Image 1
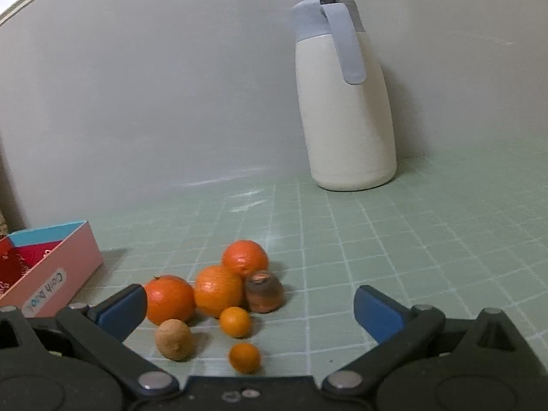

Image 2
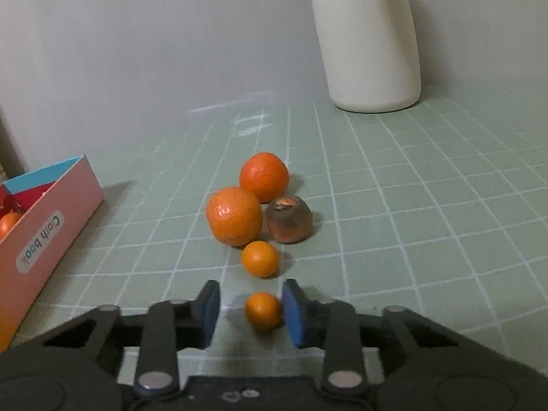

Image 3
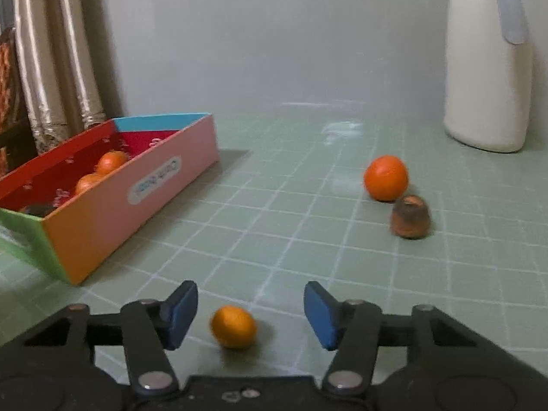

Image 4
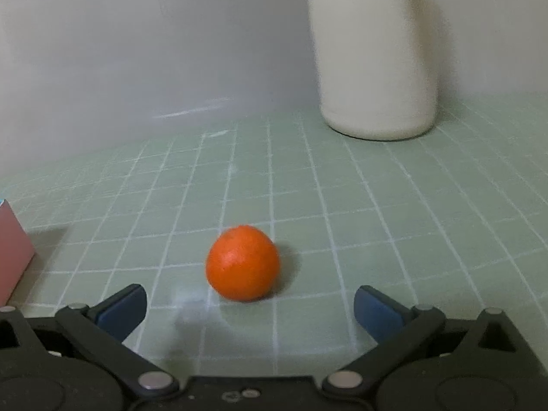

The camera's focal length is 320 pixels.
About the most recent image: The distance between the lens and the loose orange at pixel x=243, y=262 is 0.150 meters.
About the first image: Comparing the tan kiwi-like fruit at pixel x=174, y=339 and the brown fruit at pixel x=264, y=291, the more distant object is the brown fruit.
